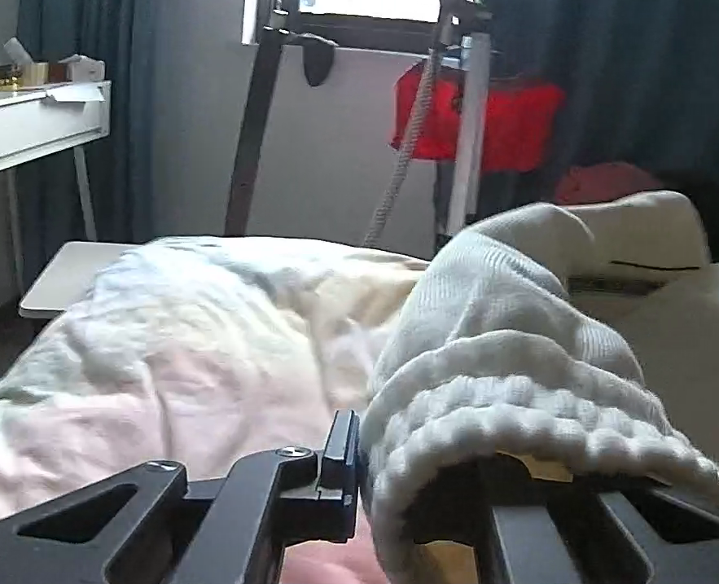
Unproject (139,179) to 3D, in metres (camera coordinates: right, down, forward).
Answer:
(-0.686, -0.346, 1.792)

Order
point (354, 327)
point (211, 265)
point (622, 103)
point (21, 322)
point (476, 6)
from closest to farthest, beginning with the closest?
point (354, 327) < point (211, 265) < point (476, 6) < point (622, 103) < point (21, 322)

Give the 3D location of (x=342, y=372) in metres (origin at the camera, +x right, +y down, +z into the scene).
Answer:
(-0.013, 0.061, 0.458)

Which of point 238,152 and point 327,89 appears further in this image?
point 327,89

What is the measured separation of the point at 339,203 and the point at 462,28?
2.593 ft

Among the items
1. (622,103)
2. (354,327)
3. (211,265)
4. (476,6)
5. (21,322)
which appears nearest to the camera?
(354,327)

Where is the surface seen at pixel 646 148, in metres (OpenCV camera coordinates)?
(0.802, -0.400, 1.542)

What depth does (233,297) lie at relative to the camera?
53.0cm

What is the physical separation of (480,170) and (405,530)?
3.675ft

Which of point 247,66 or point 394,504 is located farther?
point 247,66

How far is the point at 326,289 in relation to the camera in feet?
1.816

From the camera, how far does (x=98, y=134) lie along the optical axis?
62.51 inches

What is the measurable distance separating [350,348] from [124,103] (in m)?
1.534

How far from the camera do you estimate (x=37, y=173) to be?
1.734 metres

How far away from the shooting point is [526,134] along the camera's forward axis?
4.090 feet

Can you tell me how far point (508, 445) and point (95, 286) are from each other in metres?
0.565

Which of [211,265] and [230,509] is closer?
[230,509]

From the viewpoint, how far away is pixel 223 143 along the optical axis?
180.5cm

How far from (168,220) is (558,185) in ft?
3.950

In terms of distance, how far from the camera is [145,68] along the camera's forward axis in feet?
5.509

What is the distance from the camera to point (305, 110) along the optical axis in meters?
1.724

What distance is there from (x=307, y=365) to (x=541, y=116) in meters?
0.984

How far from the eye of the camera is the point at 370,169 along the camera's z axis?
1.741 metres
